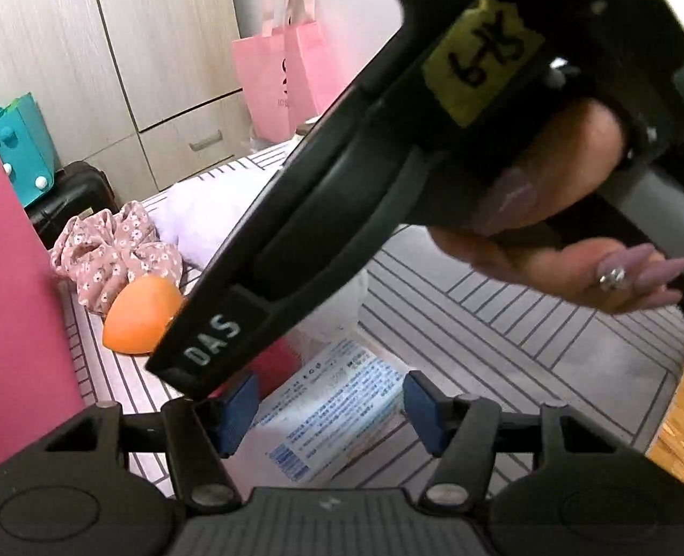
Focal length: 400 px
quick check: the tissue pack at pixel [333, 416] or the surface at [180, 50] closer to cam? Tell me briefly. the tissue pack at pixel [333, 416]
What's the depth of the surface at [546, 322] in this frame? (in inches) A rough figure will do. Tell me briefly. Maybe 8 in.
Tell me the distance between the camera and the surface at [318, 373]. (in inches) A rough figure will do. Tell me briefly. That's 7 in.
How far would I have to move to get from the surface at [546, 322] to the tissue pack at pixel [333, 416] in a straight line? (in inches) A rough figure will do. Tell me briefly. My estimate is 5 in.
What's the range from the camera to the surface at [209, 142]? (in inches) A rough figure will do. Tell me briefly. Around 42 in.
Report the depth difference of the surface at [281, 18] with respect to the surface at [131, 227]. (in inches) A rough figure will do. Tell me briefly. Approximately 18 in.
